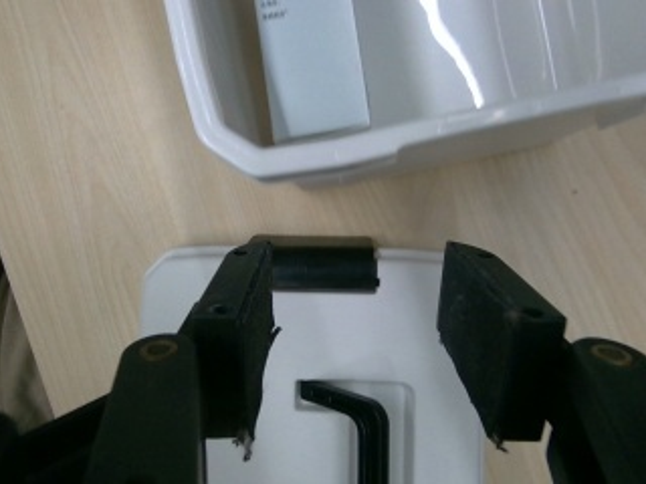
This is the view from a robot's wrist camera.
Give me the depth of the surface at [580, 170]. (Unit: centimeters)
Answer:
Its depth is about 24.2 centimeters.
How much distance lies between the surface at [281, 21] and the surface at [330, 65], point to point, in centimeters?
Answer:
I get 2.4 centimeters.
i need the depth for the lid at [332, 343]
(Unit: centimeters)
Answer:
Looks like 21.8 centimeters.
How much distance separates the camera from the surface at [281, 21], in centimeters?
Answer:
It's about 15.6 centimeters away.
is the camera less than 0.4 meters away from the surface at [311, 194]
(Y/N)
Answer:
Y
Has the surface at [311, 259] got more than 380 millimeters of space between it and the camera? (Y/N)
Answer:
N
